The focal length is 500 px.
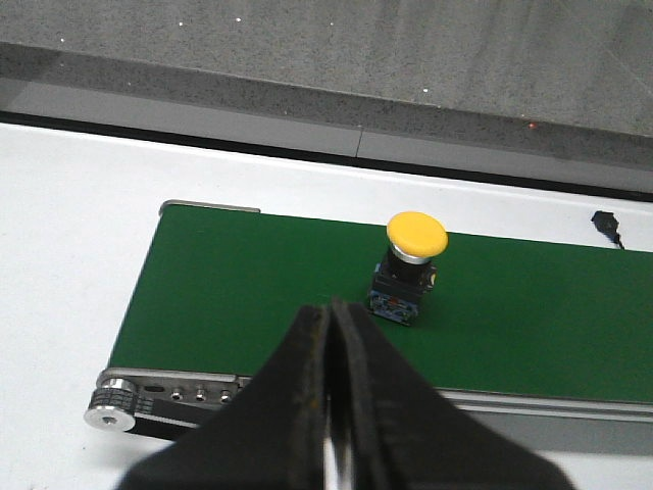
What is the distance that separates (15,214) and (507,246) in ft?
1.458

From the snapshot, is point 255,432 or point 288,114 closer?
point 255,432

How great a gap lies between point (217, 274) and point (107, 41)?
0.335 metres

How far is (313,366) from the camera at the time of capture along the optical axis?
0.272ft

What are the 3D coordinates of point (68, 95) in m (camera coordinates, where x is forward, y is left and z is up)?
(0.555, 0.283, 0.140)

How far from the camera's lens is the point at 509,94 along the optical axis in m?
0.606

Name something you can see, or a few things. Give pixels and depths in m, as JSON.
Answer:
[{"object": "yellow button", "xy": [417, 235], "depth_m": 0.313}]

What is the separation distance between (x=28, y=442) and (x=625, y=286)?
45.7 centimetres

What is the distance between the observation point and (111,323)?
401mm

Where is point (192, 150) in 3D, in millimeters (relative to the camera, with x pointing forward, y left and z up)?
(585, 157, 85)

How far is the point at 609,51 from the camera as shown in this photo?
30.83 inches

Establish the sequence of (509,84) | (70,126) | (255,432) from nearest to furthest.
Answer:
(255,432) < (70,126) < (509,84)

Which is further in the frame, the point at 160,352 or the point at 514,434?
the point at 514,434

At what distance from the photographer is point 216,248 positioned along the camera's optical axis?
38.1 centimetres

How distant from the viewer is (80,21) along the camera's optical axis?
0.572m

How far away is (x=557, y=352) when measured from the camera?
356mm

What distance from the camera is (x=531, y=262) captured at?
1.386 feet

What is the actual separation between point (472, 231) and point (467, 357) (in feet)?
0.782
